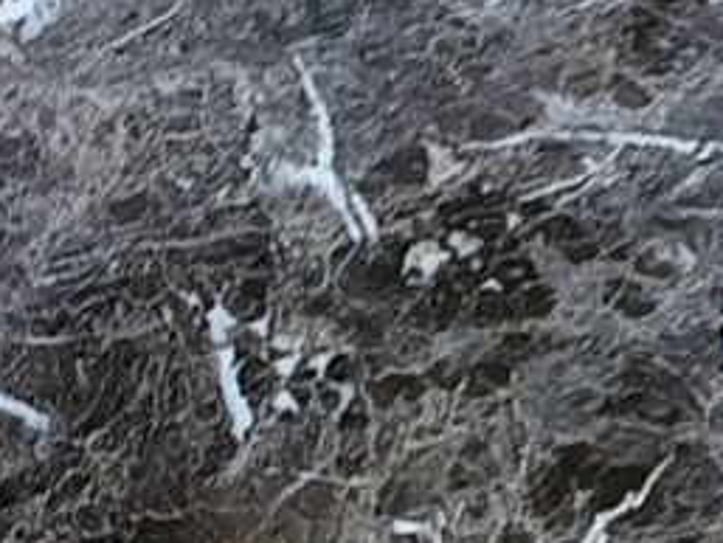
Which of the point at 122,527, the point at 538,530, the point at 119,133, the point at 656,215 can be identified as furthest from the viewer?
the point at 656,215

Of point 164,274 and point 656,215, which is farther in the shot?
point 656,215

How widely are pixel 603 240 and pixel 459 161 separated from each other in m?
0.055

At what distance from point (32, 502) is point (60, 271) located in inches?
2.62

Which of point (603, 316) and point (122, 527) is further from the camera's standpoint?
point (603, 316)

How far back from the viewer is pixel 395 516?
26.4cm

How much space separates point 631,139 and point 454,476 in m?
0.143

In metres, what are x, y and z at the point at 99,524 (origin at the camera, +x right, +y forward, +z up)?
(-0.071, 0.247, -0.066)

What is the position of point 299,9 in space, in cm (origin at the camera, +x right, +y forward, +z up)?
(-2.3, 32.8, 9.0)

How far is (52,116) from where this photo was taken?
292mm

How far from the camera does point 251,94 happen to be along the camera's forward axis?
1.020 feet

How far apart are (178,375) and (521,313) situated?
0.353ft

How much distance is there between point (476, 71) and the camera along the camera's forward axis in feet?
1.094

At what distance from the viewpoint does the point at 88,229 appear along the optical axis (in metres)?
0.280

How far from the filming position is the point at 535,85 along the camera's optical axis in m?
0.337

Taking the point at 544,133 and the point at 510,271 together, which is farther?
the point at 544,133

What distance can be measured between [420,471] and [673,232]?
0.128m

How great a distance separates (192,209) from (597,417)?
0.456 ft

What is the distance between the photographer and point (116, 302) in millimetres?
273

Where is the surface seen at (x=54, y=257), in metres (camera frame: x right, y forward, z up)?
(-0.090, 0.274, 0.004)

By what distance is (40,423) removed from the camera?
0.836 feet

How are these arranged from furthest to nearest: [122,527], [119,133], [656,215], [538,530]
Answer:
[656,215] > [119,133] > [538,530] > [122,527]

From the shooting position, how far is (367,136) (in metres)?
0.313
